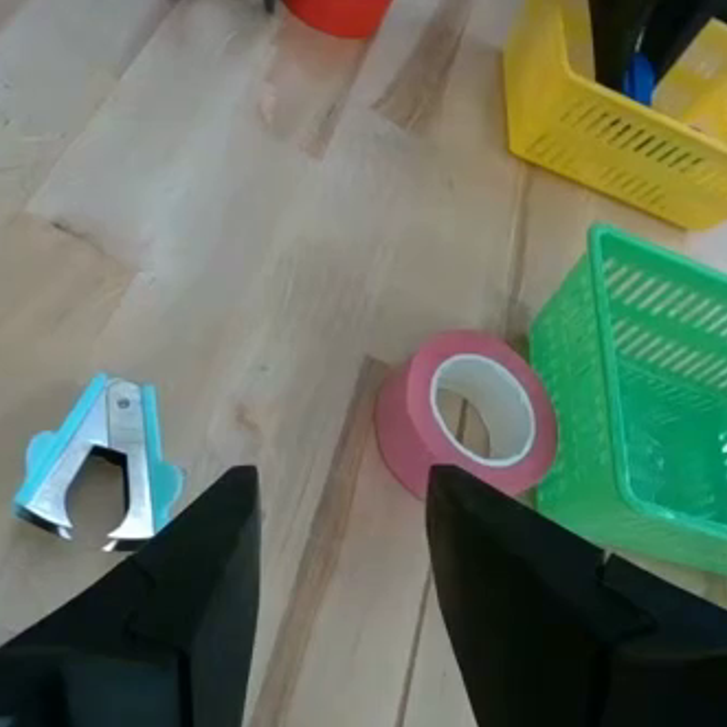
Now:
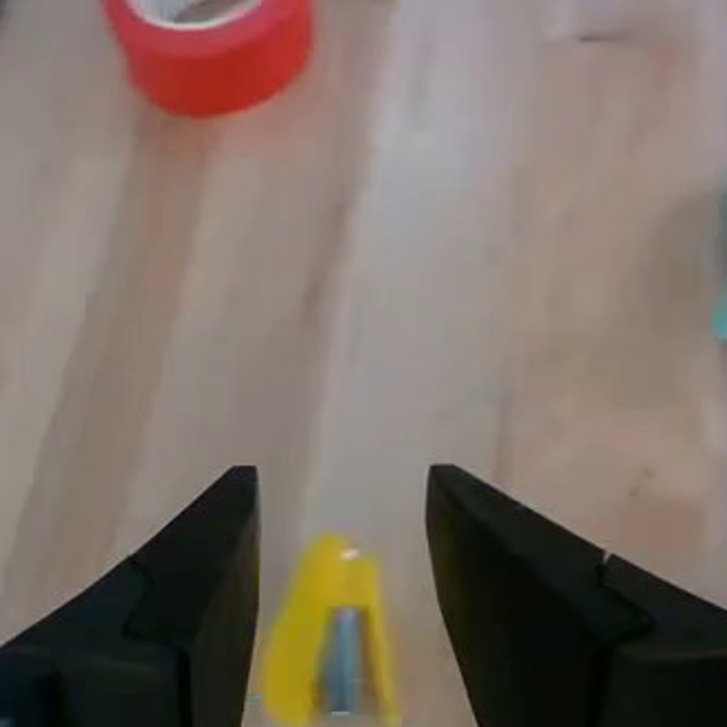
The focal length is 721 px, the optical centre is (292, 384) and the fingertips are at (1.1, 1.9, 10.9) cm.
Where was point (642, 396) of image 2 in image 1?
out of view
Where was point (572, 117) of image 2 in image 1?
[7, 285]
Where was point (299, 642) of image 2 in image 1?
out of view
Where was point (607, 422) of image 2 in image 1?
out of view
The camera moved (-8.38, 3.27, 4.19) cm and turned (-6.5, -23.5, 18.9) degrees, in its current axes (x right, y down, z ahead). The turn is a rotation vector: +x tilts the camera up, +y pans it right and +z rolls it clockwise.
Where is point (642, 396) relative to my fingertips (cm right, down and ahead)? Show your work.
In image 1: out of view, so can't triangulate
Depth ≈ 17.2 cm
Right of the camera = (x − centre x) × depth ÷ focal length = (642 − 292) × 17.2 ÷ 721 = 8.3 cm
Down from the camera = (y − centre y) × depth ÷ focal length = (396 − 384) × 17.2 ÷ 721 = 0.3 cm
From the fingertips = (right, down, depth) − fingertips = (8.3, 0.3, 17.2) − (1.1, 1.9, 10.9) = (7.2, -1.6, 6.3) cm
Between the fingers? no
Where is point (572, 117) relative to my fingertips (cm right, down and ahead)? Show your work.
In image 1: (7, 285)
Lens distortion: small
Corrected for the turn = (7, 285) rotated by (6.5, 23.5, -18.9) degrees = (281, 257)
Parallax in x = 281 − 572 = -291 px
Pixels from centre = 281 − 292 = -11 px
Depth = (focal length × move right − pixels from centre × move ahead) ÷ parallax = (721 × (-8.38) − (-11) × 4.19) ÷ (-291) = (-6041.98 − (-46.09)) ÷ (-291) = -5995.89 ÷ (-291) = 20.6 cm
Right of the camera = (x − centre x) × depth ÷ focal length = (572 − 292) × 20.6 ÷ 721 = 8.0 cm
Down from the camera = (y − centre y) × depth ÷ focal length = (117 − 384) × 20.6 ÷ 721 = -7.6 cm
From the fingertips = (right, down, depth) − fingertips = (8.0, -7.6, 20.6) − (1.1, 1.9, 10.9) = (6.9, -9.5, 9.7) cm
Between the fingers? no
